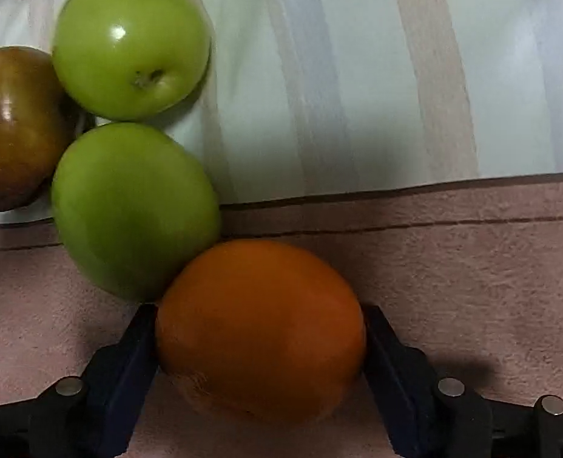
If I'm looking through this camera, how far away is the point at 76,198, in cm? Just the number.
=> 9.7
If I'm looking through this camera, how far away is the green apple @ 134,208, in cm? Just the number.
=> 9.8
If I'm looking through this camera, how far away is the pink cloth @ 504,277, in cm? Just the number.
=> 10.5
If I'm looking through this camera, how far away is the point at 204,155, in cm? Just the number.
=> 12.6
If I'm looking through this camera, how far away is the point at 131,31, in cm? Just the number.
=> 9.3
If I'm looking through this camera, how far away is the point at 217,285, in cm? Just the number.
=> 9.2
